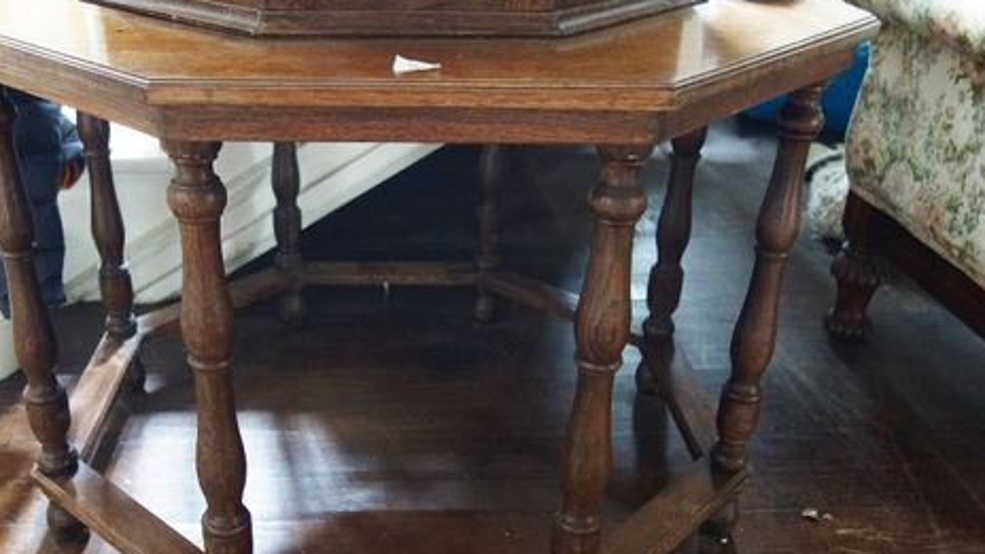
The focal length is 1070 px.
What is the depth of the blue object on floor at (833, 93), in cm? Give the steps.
Endpoints: (738, 120), (870, 44)
Physical span: about 33.3 cm
Apparent span = sqrt((870 - 738)^2 + (120 - 44)^2) = 152 px
Depth = focal length * physical span / apparent span = 1070 * 33.3 / 152 = 234.4 cm
